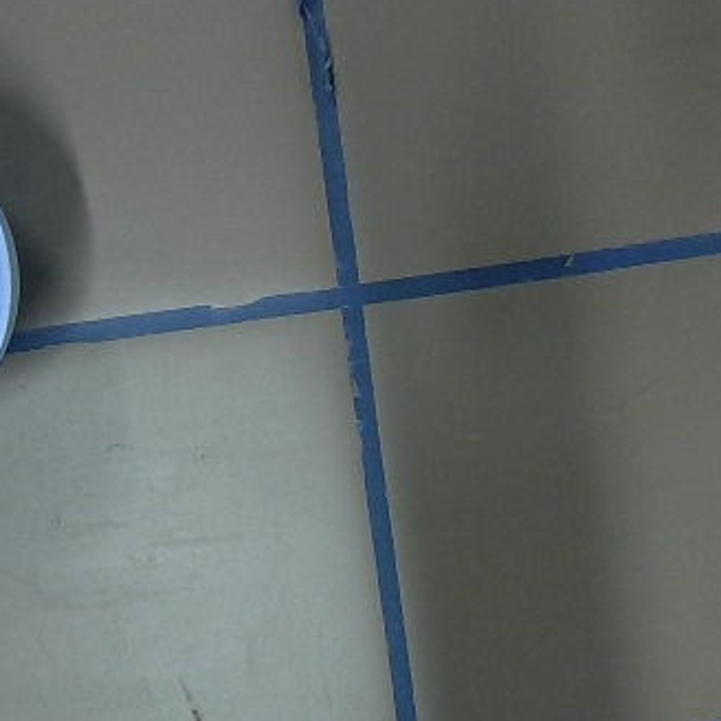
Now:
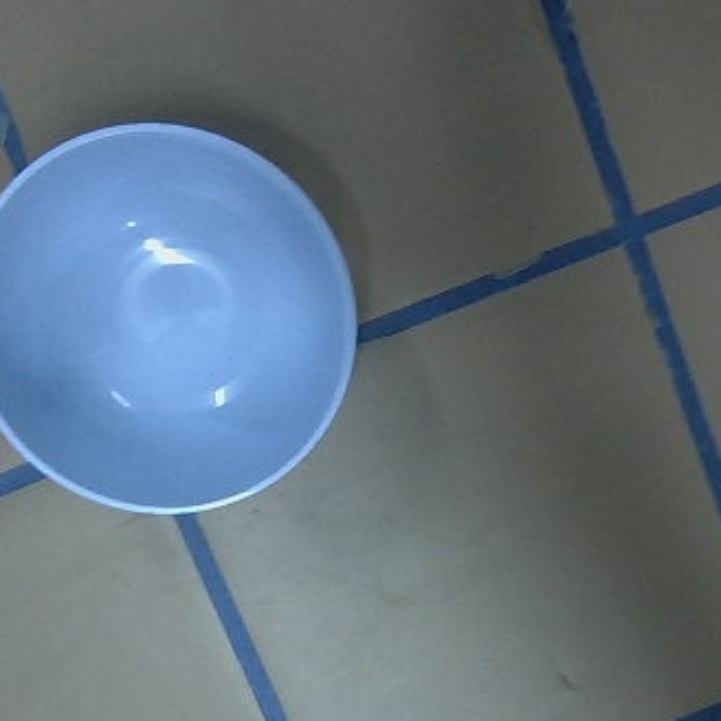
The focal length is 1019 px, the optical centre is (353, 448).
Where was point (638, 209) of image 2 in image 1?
[362, 279]
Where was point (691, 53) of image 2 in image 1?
[440, 146]
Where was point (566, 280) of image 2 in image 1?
[275, 331]
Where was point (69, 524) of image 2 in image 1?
out of view
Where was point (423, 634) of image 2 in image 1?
[67, 637]
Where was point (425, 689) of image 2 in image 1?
[58, 691]
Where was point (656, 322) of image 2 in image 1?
[355, 393]
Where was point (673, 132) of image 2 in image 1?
[408, 217]
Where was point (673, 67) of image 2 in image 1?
[421, 155]
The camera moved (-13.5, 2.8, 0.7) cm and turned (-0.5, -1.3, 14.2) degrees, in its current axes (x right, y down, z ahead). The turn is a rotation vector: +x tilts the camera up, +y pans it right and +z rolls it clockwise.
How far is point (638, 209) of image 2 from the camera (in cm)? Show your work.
In image 1: (362, 279)
Lens distortion: small
Corrected for the turn = (362, 279) rotated by (0.5, 1.3, -14.2) degrees = (342, 270)
Parallax in x = 342 - 638 = -296 px
Pixels from centre = 342 - 353 = -11 px
Depth = (focal length × move right - pixels from centre × move ahead) / parallax = (1019 × (-13.5) - (-11) × 0.7) / (-296) = (-13756.5 - (-7.7)) / (-296) = -13748.8 / (-296) = 46.4 cm
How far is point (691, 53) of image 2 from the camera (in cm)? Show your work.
In image 1: (440, 146)
Lens distortion: small
Corrected for the turn = (440, 146) rotated by (0.5, 1.3, -14.2) degrees = (385, 121)
Parallax in x = 385 - 691 = -306 px
Pixels from centre = 385 - 353 = 32 px
Depth = (focal length × move right - pixels from centre × move ahead) / parallax = (1019 × (-13.5) - 32 × 0.7) / (-306) = (-13756.5 - 22.4) / (-306) = -13778.9 / (-306) = 45.0 cm
